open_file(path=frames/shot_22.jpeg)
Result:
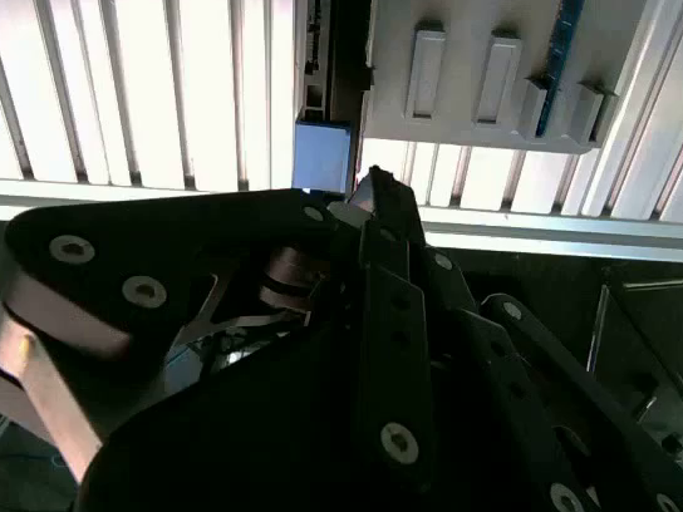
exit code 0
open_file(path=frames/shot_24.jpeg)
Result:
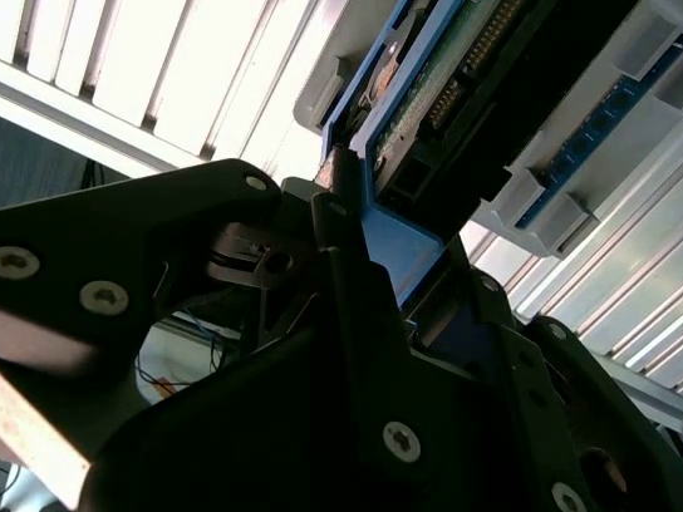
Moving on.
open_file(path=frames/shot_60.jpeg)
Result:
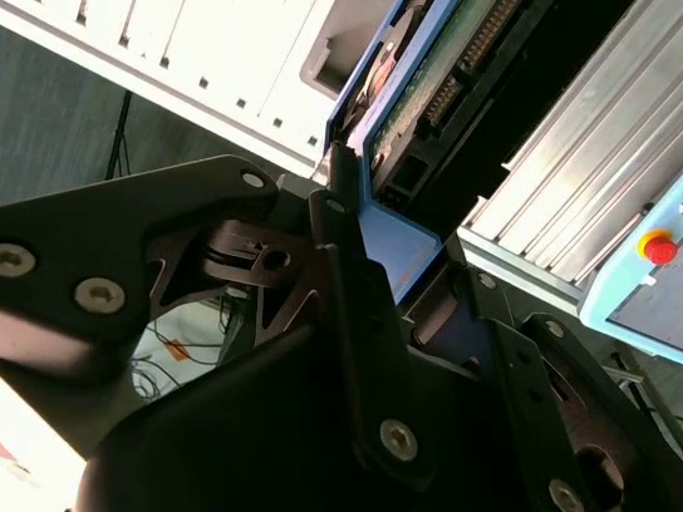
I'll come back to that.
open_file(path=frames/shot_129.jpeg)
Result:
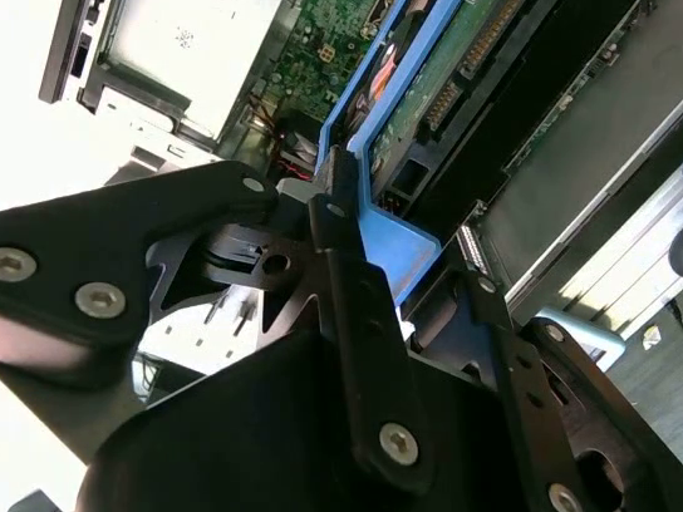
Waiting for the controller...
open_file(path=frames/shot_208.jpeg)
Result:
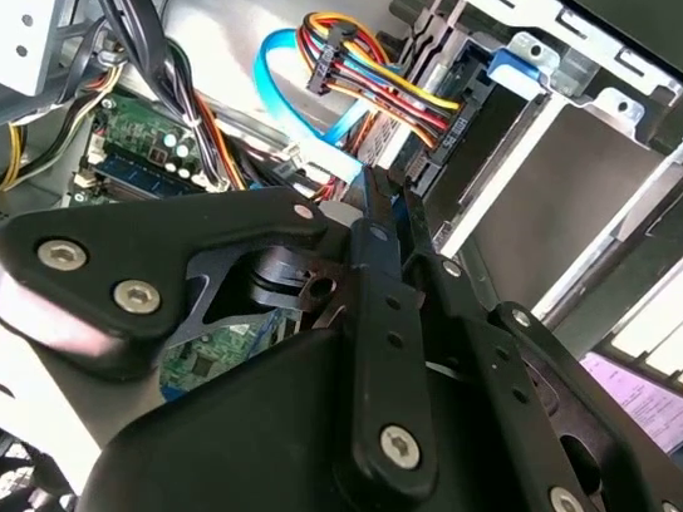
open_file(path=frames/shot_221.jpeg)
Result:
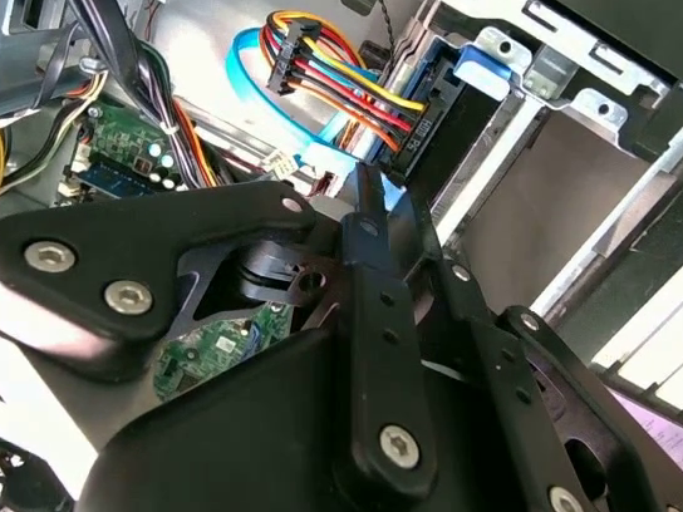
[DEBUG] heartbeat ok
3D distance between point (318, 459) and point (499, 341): 5 cm.
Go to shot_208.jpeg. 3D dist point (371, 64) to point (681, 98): 10 cm.
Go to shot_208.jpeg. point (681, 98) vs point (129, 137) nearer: Point (681, 98).
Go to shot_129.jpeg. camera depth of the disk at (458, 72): 12 cm.
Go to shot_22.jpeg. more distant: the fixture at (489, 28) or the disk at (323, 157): The fixture.
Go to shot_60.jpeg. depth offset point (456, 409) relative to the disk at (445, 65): -4 cm.
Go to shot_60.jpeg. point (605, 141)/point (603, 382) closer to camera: Point (603, 382).
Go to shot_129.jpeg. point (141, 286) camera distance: 7 cm.
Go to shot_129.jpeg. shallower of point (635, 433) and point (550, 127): Point (635, 433).
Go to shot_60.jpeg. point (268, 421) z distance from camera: 7 cm.
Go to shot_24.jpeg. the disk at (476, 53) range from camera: 11 cm.
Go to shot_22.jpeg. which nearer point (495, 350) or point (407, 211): Point (495, 350).
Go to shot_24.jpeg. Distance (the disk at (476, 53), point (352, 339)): 8 cm.
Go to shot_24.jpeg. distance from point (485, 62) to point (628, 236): 29 cm.
